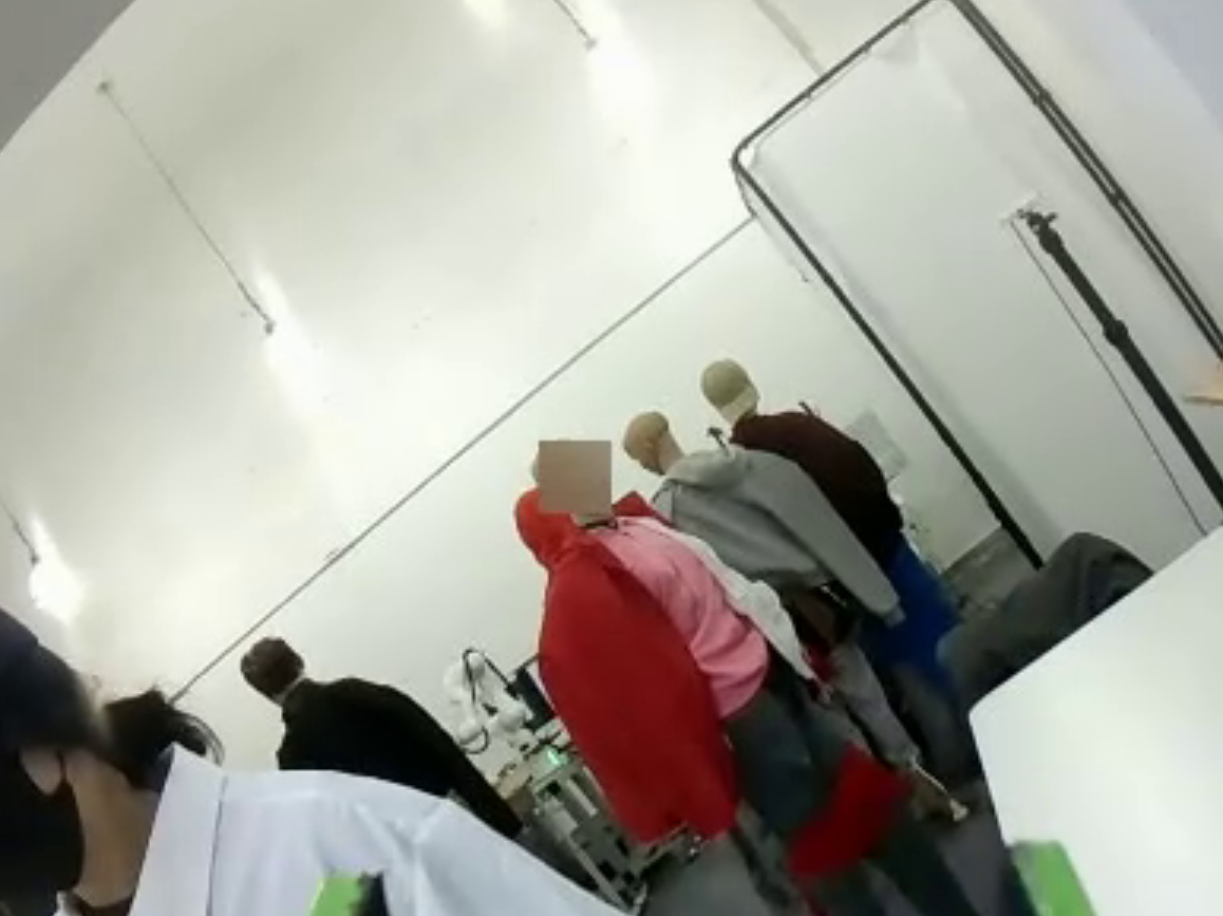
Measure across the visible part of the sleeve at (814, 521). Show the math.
Physical span ≈ 63.4 cm
Edge pixels: (751, 458), (899, 606)
Span in the image = √((899 − 751)² + (606 − 458)²) = 209 px
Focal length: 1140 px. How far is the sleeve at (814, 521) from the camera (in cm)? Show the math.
Distance from the camera = focal length × physical span / span in the image = 1140 × 63.4 / 209 = 345.8 cm
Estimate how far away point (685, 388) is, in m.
5.060
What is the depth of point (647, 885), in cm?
502.2
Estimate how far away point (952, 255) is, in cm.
354.4
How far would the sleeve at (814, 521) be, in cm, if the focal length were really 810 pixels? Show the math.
Distance from the camera = focal length × physical span / span in the image = 810 × 63.4 / 209 = 245.7 cm
